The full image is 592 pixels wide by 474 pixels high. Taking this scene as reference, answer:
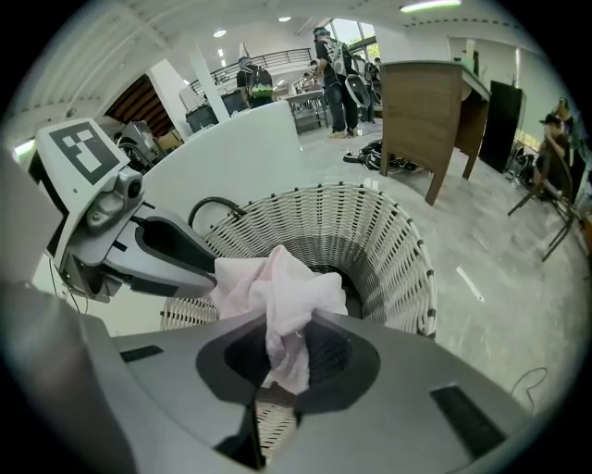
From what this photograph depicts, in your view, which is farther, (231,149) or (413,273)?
(231,149)

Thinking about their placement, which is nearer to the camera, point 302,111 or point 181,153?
point 181,153

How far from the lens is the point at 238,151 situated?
0.194 metres

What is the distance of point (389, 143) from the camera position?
2.186 ft

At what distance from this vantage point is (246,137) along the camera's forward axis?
0.185 meters

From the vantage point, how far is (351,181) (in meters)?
0.904

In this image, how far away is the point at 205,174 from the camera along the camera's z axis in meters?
0.195

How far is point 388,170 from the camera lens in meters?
0.827

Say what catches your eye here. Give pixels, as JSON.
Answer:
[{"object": "cloth", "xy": [277, 292]}]

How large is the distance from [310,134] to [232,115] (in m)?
1.481

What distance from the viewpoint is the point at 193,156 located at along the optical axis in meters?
0.171

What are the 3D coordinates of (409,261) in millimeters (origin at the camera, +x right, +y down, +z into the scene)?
(146, 29, 147)

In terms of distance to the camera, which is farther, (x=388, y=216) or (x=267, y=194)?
(x=267, y=194)

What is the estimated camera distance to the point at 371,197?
21.3cm

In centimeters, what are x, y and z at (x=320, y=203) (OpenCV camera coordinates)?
(5.1, -6.8, 26.3)

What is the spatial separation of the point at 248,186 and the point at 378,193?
22.5 cm

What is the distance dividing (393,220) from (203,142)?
0.999 ft

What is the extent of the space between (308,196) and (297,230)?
0.276ft
